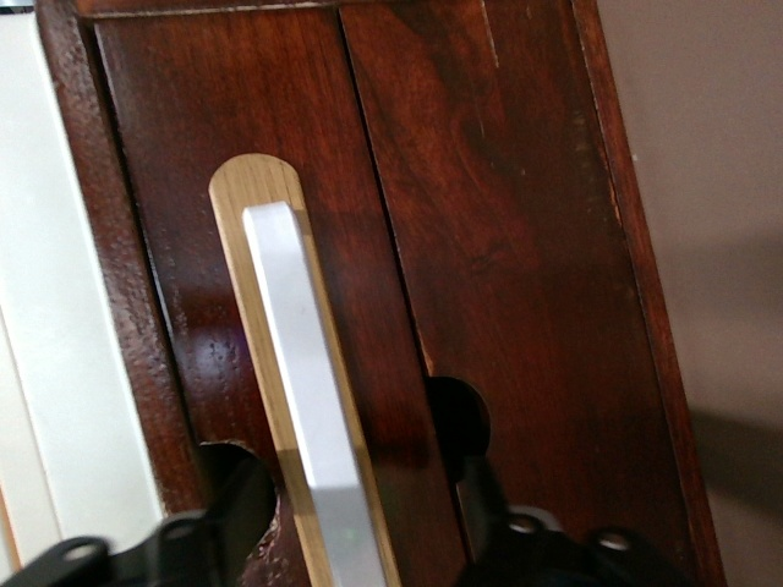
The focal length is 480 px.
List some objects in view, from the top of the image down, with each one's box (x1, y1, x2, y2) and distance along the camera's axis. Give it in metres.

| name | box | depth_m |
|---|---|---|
| dark brown wooden cabinet | [38, 0, 724, 587] | 0.172 |
| white panel | [0, 15, 161, 548] | 0.143 |
| white and wood handle | [209, 154, 400, 587] | 0.153 |
| white panel | [243, 202, 387, 587] | 0.129 |
| white panel | [0, 308, 61, 561] | 0.143 |

